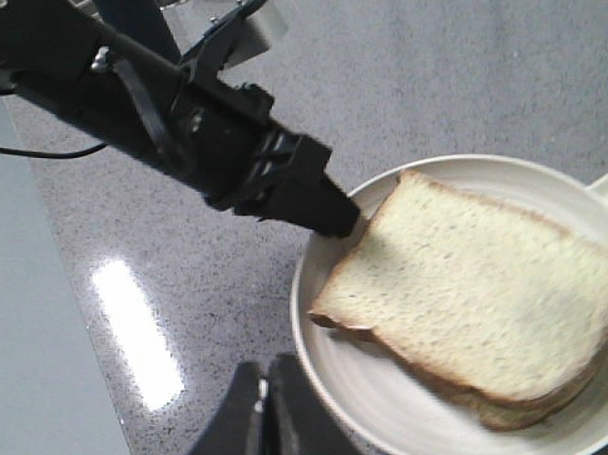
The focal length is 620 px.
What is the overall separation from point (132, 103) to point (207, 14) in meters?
0.756

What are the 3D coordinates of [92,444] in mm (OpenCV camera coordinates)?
(-525, 538, 1500)

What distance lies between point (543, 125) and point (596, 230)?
0.657 ft

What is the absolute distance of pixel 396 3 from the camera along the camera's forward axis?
82.4cm

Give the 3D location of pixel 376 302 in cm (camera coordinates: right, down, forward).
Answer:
(4.2, 4.4, 36.4)

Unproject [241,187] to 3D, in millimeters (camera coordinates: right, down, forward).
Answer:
(-34, -22, 332)

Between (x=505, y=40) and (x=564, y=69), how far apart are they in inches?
3.55

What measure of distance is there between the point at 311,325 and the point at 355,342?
0.029 metres

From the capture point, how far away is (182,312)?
507mm

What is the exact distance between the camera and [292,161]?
0.311 metres

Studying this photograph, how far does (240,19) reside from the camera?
12.89 inches

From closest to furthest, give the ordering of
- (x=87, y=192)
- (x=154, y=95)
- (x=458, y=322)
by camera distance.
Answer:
(x=154, y=95) < (x=458, y=322) < (x=87, y=192)

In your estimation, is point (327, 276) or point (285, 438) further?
point (327, 276)

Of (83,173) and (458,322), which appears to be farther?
(83,173)

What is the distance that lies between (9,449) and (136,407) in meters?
1.361

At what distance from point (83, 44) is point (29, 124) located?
2.230ft

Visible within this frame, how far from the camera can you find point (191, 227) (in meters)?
0.593

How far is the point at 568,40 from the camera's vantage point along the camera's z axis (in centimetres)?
64.3

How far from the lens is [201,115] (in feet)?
1.033

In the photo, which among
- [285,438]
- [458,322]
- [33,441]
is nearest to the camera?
[285,438]

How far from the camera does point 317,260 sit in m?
0.403

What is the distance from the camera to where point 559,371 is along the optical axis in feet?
1.009

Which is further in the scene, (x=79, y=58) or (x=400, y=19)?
(x=400, y=19)
